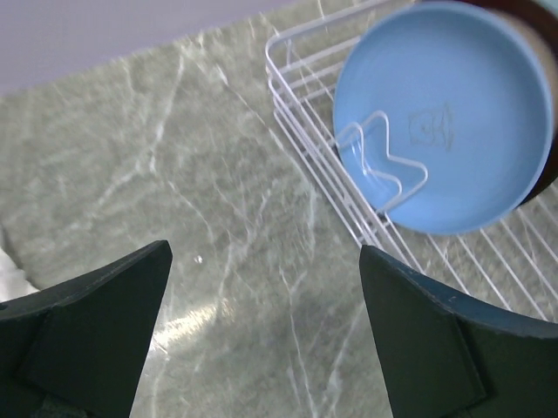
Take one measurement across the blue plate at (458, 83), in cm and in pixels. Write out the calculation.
Real size ≈ 18.8 cm
Edges: (380, 23), (507, 212)
Size in the image = sqrt((507 - 380)^2 + (212 - 23)^2) = 228 px
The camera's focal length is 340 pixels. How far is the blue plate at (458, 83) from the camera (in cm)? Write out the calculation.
Distance = focal length * real size / size in the image = 340 * 18.8 / 228 = 28.0 cm
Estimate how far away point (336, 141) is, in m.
0.381
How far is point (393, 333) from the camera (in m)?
0.106
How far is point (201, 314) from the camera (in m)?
0.336
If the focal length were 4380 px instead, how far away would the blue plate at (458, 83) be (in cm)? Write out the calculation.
Distance = focal length * real size / size in the image = 4380 * 18.8 / 228 = 361.2 cm
